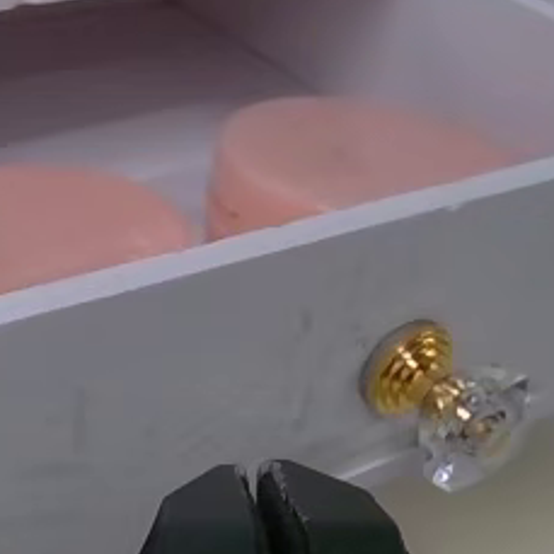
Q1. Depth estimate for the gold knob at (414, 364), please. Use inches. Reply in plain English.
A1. From where the picture was taken, the gold knob at (414, 364) is about 5.0 inches away.

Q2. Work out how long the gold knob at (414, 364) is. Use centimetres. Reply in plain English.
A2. Measured end to end, the gold knob at (414, 364) is approximately 1.5 centimetres.

